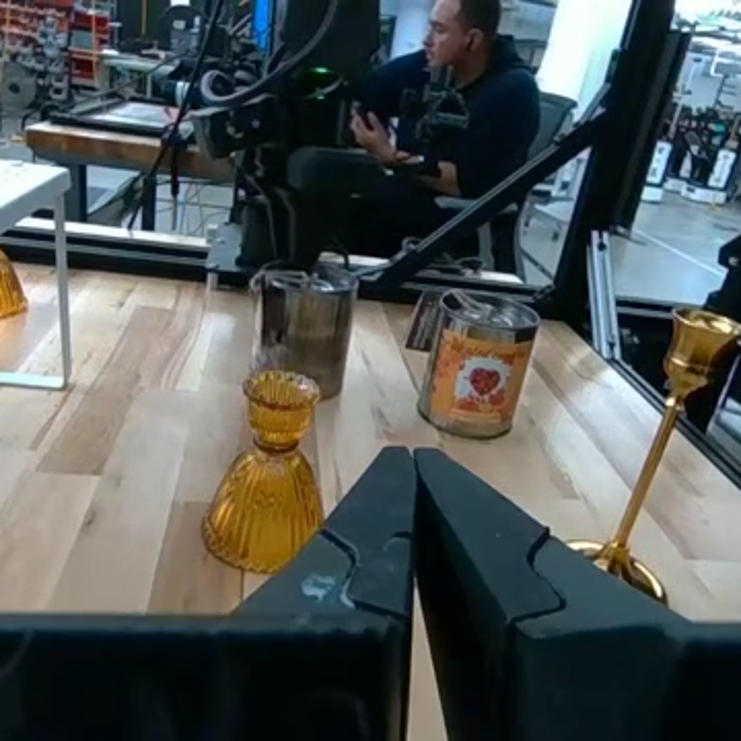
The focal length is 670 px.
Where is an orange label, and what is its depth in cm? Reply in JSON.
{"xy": [478, 363], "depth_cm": 48.7}
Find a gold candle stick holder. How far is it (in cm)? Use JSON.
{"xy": [707, 332], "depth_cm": 29.9}
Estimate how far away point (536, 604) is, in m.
0.060
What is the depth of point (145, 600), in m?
0.319
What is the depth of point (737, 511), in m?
0.470
